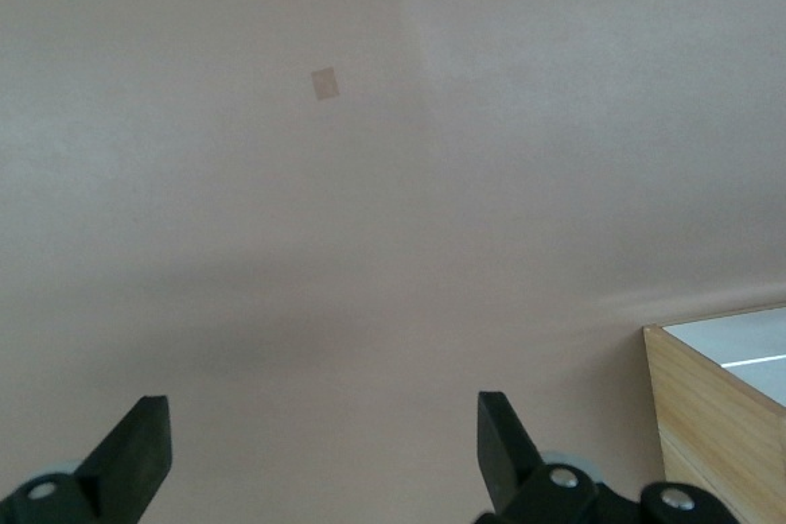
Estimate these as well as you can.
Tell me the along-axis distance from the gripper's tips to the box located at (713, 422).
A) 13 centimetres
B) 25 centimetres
B) 25 centimetres
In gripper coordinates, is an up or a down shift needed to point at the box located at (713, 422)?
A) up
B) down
B) down
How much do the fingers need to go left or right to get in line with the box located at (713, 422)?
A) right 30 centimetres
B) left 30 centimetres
A) right 30 centimetres
